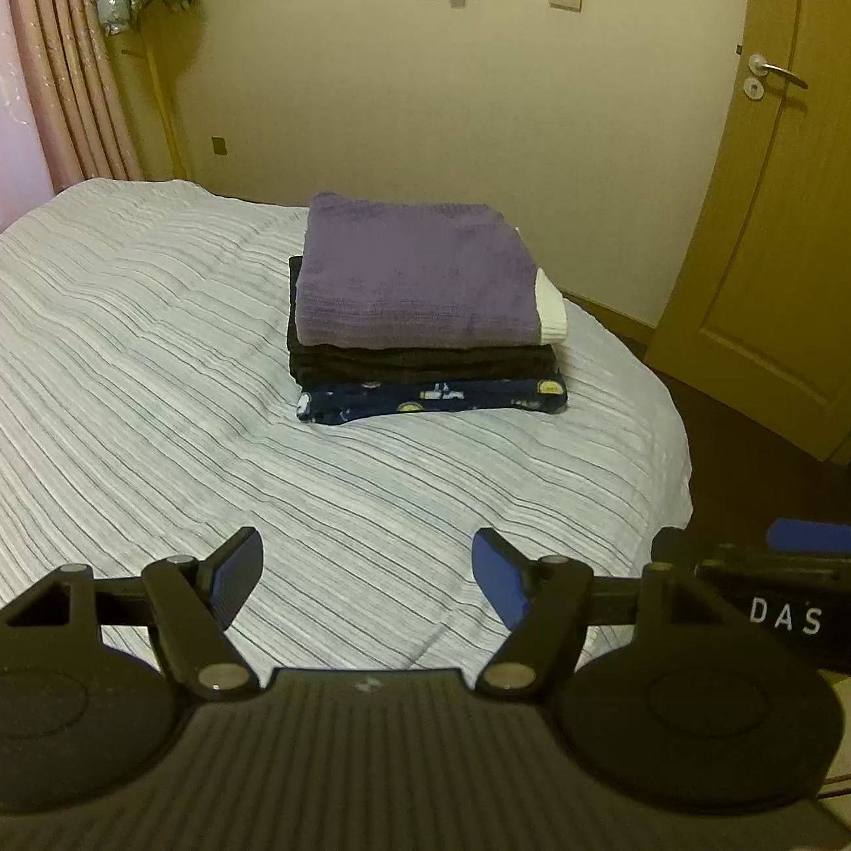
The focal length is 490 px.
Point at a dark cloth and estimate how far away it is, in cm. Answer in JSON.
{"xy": [335, 403], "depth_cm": 56.1}
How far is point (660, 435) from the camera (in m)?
0.543
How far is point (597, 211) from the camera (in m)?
1.296
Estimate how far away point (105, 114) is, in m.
1.457
